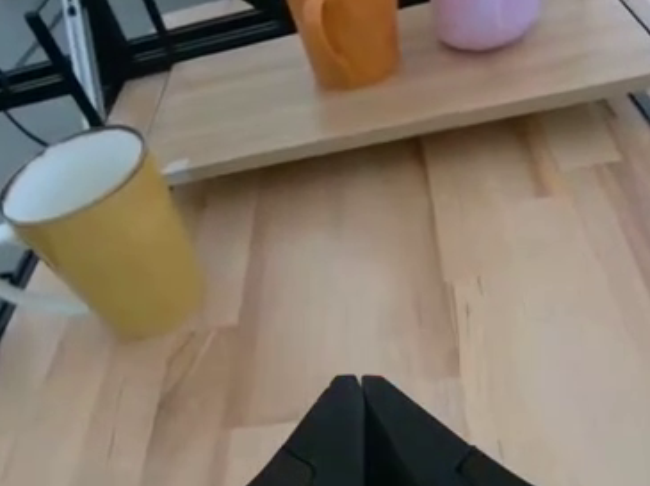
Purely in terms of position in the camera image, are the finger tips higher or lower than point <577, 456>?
Higher
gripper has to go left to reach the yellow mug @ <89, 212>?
Yes
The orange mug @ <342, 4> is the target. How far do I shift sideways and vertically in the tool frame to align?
1.1 cm right, 10.9 cm up
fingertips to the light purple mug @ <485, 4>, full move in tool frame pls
11.5 cm right, 11.0 cm up, 37.1 cm forward
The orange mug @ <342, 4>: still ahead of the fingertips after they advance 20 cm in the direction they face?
Yes
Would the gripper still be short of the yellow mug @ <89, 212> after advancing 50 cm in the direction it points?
No
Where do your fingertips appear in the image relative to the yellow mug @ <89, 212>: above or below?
Below
